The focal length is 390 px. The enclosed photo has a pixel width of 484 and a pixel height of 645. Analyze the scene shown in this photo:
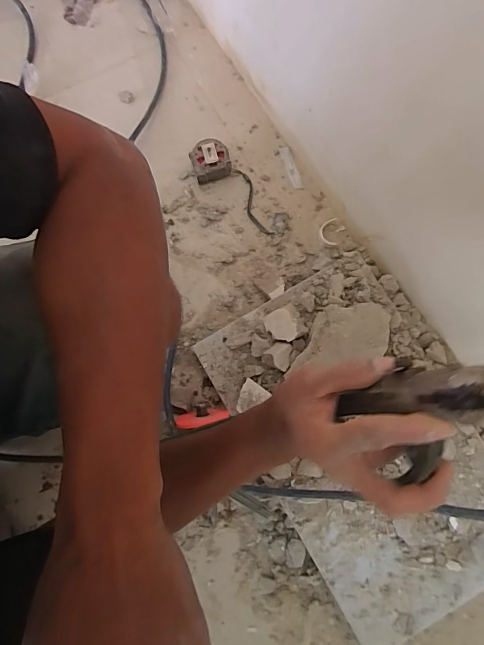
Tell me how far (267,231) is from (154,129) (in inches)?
11.06

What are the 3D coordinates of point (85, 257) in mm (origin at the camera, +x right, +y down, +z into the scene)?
(-92, -39, 228)

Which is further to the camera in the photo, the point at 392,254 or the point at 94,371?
the point at 392,254

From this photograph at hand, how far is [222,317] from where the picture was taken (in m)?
0.64

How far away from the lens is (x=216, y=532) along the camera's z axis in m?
0.58

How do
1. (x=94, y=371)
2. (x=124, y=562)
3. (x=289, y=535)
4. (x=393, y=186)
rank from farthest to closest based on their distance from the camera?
(x=289, y=535) > (x=393, y=186) > (x=94, y=371) > (x=124, y=562)

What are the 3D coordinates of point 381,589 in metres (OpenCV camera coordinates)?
(0.192, 0.368, 0.535)

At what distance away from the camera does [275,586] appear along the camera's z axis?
55.3 cm

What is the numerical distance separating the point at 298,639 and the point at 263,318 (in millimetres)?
457

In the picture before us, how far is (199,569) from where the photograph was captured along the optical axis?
0.56 meters

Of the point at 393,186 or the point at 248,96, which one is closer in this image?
the point at 393,186

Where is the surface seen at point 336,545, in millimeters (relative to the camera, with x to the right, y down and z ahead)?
(134, 314, 547)

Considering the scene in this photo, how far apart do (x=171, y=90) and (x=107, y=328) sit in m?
0.66

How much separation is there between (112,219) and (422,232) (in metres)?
0.41

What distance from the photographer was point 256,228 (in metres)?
0.67

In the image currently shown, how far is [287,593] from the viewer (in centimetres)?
56.0

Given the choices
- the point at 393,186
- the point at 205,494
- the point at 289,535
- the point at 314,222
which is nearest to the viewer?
the point at 205,494

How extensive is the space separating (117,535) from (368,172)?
0.54 m

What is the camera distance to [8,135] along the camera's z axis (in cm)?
20.4

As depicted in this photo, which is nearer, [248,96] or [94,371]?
[94,371]

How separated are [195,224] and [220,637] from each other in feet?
2.05

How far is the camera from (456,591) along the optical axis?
1.723ft

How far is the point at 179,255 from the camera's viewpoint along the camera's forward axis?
0.66 m
